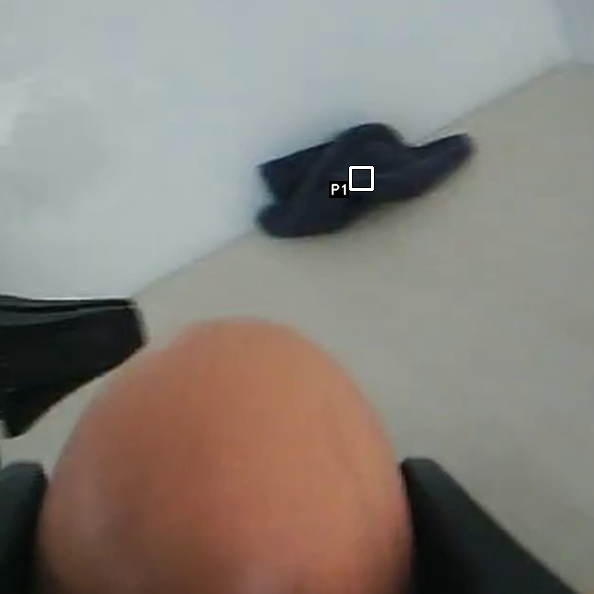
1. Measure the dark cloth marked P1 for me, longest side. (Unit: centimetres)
21.1
